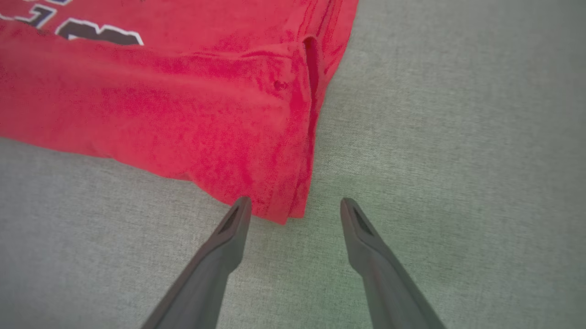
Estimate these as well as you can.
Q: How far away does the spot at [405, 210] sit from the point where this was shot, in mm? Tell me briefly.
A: The depth is 143 millimetres.
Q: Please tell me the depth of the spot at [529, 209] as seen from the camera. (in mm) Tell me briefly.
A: Looks like 143 millimetres.
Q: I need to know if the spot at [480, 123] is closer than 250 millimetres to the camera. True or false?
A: True.
